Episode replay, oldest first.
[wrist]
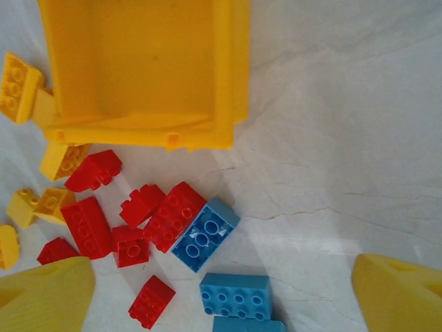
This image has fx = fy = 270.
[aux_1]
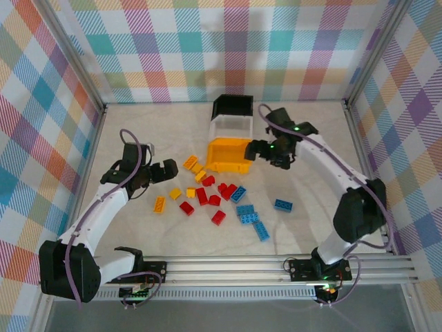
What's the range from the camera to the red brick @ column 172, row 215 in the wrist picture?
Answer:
Somewhere near 9.5 in.
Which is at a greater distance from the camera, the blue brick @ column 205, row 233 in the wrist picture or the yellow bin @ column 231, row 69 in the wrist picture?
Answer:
The farther one is the blue brick.
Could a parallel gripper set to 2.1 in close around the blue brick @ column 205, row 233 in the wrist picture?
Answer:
Yes
